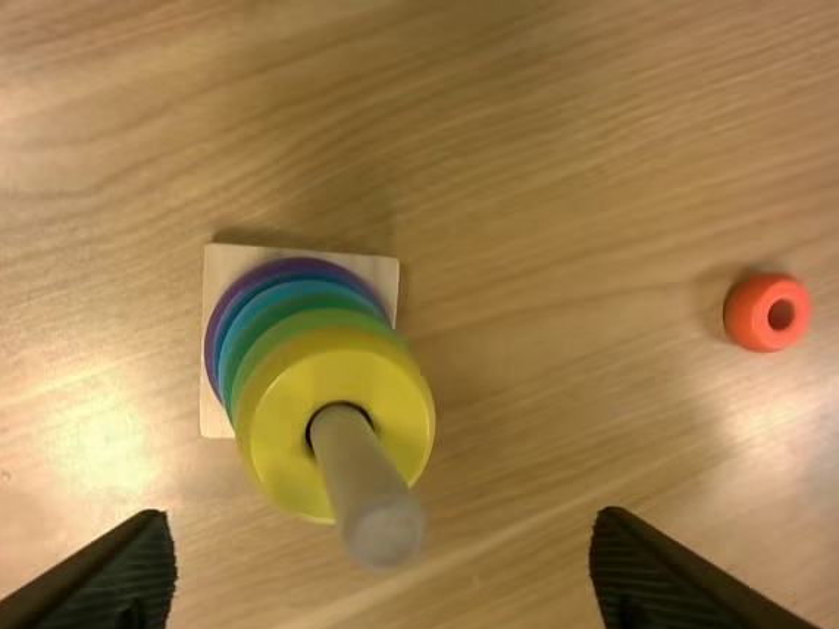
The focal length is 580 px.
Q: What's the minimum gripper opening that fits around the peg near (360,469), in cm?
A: Probably around 1.4 cm.
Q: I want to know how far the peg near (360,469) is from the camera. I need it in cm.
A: It's 11.0 cm away.
